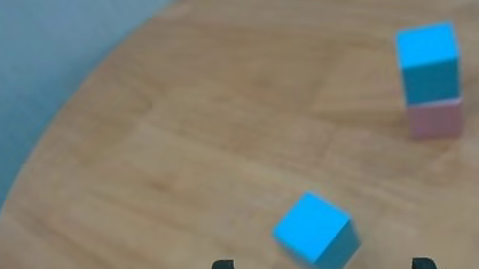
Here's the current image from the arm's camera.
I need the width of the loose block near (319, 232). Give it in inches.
1.6 inches or so.
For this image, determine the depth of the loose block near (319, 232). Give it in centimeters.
Roughly 22.3 centimeters.
